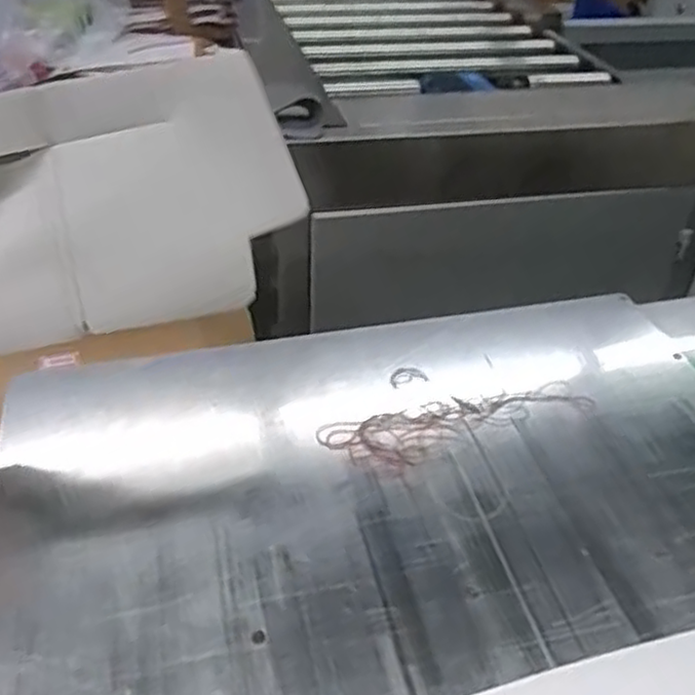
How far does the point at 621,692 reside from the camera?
38.1cm

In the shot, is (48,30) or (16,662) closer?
(16,662)

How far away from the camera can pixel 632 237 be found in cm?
107.6

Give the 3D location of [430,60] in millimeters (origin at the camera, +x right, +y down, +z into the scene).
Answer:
(145, -501, 1260)

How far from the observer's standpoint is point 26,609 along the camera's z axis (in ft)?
1.33

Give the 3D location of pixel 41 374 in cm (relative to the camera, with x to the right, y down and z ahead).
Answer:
(-23.4, 2.0, 56.1)

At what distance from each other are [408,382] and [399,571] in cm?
16.0

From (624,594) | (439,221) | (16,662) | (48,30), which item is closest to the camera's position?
(16,662)

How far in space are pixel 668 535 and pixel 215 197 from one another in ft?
1.16

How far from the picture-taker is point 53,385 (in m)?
0.56

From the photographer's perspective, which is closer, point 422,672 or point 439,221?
point 422,672

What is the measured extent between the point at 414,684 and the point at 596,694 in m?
0.09

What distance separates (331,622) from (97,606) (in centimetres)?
12.9

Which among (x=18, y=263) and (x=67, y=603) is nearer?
(x=67, y=603)

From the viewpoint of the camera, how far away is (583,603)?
1.377 feet

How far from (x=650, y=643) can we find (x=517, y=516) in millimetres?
98

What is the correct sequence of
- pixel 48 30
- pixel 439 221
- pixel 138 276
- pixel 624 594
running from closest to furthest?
1. pixel 624 594
2. pixel 138 276
3. pixel 48 30
4. pixel 439 221

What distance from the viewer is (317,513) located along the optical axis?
459mm

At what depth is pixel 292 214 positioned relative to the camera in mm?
487

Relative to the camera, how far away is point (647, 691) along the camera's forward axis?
1.252ft

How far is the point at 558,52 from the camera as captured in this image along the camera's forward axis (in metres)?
1.28

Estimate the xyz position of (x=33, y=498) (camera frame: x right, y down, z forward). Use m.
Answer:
(-0.198, 0.095, 0.465)

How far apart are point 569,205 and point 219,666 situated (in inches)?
32.58
